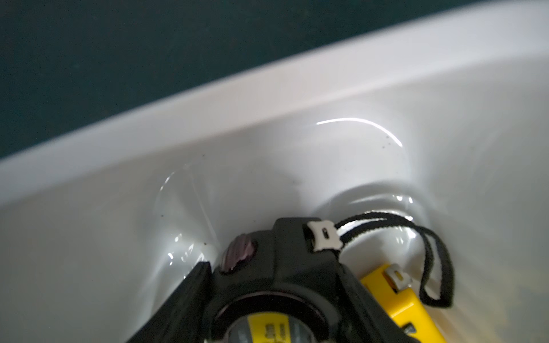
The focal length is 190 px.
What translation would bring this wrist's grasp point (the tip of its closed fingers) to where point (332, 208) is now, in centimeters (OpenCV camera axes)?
(3.1, -3.1, 0.2)

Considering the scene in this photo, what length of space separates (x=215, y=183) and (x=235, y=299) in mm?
48

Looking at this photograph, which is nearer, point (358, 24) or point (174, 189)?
point (358, 24)

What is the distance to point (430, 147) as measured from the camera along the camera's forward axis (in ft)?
0.275

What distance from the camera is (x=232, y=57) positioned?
0.078m

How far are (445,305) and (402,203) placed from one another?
56 millimetres

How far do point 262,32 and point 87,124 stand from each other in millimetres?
88

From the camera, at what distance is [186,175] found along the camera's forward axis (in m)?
0.094

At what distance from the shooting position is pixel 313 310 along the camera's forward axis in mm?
70

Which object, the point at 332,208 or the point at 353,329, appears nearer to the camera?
the point at 353,329

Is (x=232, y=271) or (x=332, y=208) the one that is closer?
(x=232, y=271)

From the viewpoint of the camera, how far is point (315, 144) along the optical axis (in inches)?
3.43

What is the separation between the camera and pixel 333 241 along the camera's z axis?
85 millimetres

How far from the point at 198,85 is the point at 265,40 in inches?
1.28

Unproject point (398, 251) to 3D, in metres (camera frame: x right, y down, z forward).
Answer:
(0.069, 0.043, 0.104)

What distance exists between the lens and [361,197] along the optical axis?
95 millimetres

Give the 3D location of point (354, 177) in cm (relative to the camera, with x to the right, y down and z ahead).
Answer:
(4.0, 0.5, 9.2)

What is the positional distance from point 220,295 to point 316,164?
0.063m

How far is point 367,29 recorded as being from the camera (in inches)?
2.86

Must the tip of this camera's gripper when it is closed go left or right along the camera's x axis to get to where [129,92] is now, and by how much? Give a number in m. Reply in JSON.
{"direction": "left", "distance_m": 0.062}

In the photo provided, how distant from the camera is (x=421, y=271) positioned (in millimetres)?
106

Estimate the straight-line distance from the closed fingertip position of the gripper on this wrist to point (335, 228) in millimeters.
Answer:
39

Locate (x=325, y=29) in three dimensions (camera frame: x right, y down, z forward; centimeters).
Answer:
(2.1, -4.9, 7.4)
